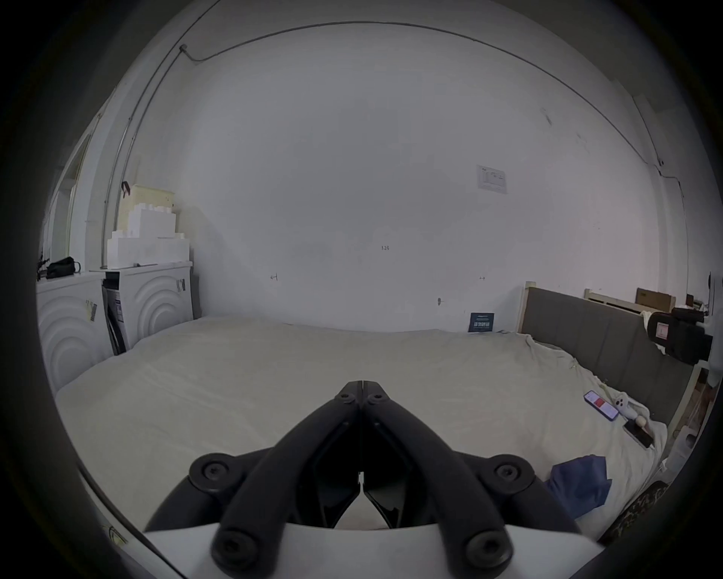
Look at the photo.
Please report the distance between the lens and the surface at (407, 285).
approximately 1186 mm
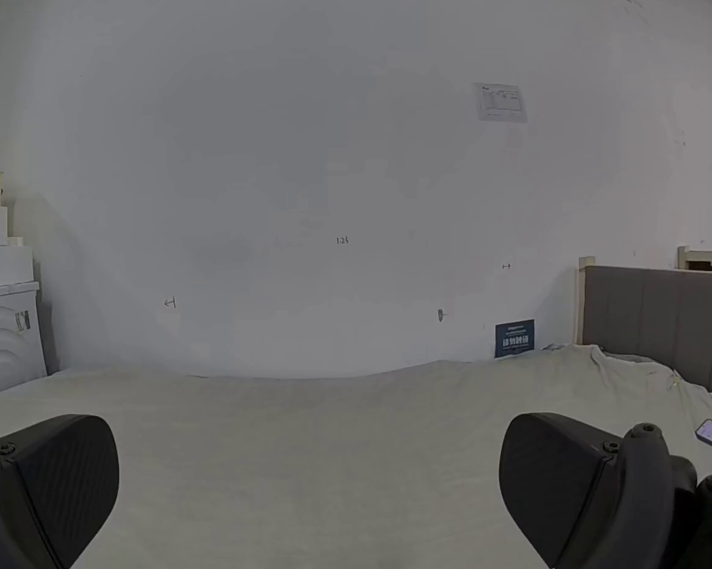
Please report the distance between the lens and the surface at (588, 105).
approximately 1207 mm
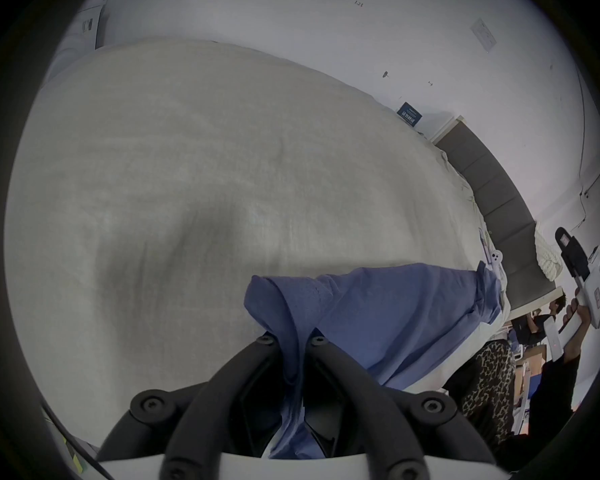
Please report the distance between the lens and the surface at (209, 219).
approximately 141 mm
